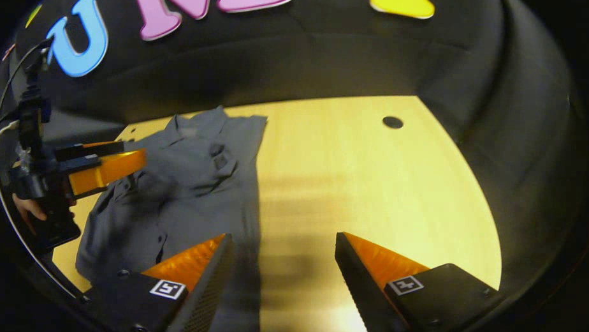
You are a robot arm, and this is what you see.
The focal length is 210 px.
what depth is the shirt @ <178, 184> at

Somewhere near 373 millimetres.

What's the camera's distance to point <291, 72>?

It's roughly 463 millimetres from the lens.

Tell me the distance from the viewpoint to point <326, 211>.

The depth is 324 millimetres.

